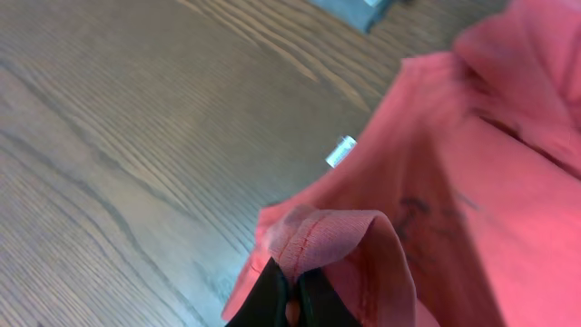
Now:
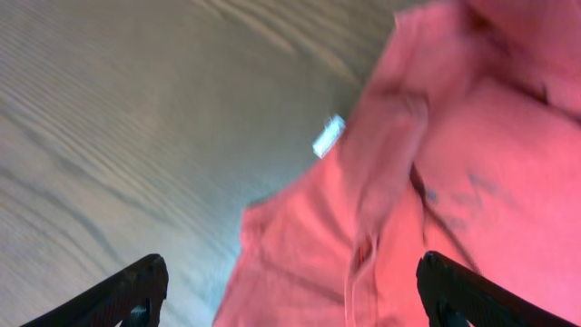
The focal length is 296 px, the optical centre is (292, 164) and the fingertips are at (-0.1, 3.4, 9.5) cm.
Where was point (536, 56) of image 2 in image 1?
[512, 102]
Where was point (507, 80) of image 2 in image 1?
[489, 119]
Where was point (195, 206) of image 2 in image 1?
[217, 203]
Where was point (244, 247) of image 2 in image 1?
[257, 242]
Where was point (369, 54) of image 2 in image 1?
[379, 88]
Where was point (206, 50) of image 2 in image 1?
[243, 73]
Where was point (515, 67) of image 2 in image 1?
[495, 109]
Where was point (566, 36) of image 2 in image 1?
[533, 89]
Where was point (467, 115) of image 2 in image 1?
[455, 143]
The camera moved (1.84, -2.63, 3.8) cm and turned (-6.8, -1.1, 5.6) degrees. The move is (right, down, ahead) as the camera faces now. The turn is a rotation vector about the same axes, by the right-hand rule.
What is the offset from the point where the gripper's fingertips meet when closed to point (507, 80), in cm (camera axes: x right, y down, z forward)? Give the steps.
Match in image 1: (489, 119)
Lens distortion: small
Corrected for the turn = (489, 119) rotated by (6.8, 1.1, -5.6) degrees = (496, 61)
Disparity in y = 61 − 80 = -19 px
Pixels from centre = 61 − 164 = -103 px
Depth = (focal length × move down − pixels from centre × move ahead) ÷ disparity = (296 × (-2.63) − (-103) × 3.8) ÷ (-19) = (-778.48 − (-391.4)) ÷ (-19) = -387.08 ÷ (-19) = 20.4 cm
Right of the camera ≈ 15.0 cm
Down from the camera ≈ -5.9 cm
From the fingertips = (right, down, depth) − fingertips = (15.0, -5.9, 20.4) − (-0.1, 3.4, 9.5) = (15.1, -9.3, 10.9) cm
Between the fingers? no
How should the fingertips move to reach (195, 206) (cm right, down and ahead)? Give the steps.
Match in image 1: (217, 203)
Lens distortion: small
Corrected for the turn = (217, 203) rotated by (6.8, 1.1, -5.6) degrees = (226, 174)
Disparity in y = 174 − 206 = -32 px
Pixels from centre = 174 − 164 = 10 px
Depth = (focal length × move down − pixels from centre × move ahead) ÷ disparity = (296 × (-2.63) − 10 × 3.8) ÷ (-32) = (-778.48 − 38) ÷ (-32) = -816.48 ÷ (-32) = 25.5 cm
Right of the camera = (x − centre x) × depth ÷ focal length = (195 − 292) × 25.5 ÷ 296 = -8.4 cm
Down from the camera = (y − centre y) × depth ÷ focal length = (206 − 164) × 25.5 ÷ 296 = 3.6 cm
From the fingertips = (right, down, depth) − fingertips = (-8.4, 3.6, 25.5) − (-0.1, 3.4, 9.5) = (-8.3, 0.2, 16.0) cm
Between the fingers? no
